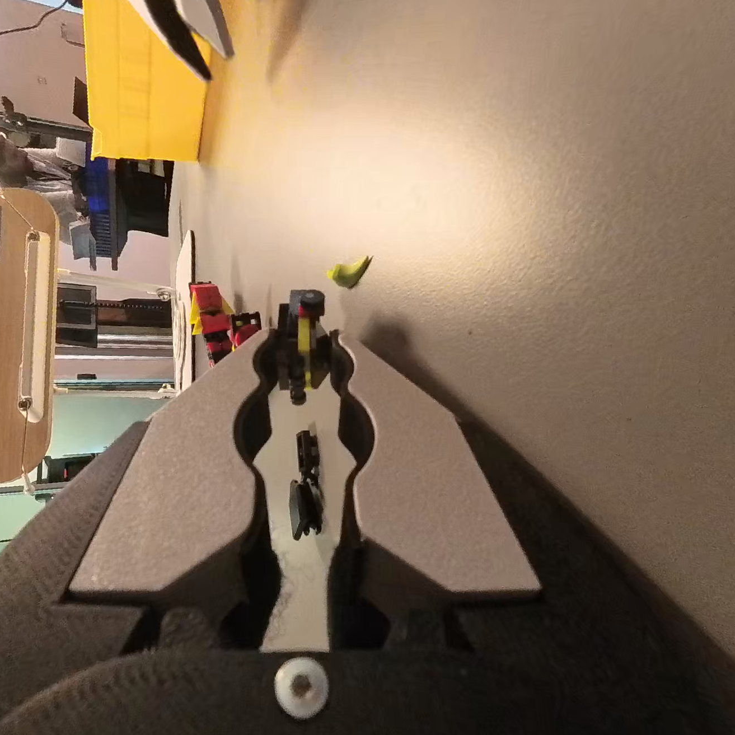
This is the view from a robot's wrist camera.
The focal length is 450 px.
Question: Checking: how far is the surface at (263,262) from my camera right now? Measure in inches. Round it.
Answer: 10 in.

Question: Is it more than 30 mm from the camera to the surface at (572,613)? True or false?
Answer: True.

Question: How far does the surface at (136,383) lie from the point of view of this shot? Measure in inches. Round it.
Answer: 156 in.

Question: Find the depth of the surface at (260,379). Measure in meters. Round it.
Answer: 0.11 m.

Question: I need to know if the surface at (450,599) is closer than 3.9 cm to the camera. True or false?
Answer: False.

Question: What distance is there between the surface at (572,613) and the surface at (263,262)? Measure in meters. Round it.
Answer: 0.23 m.

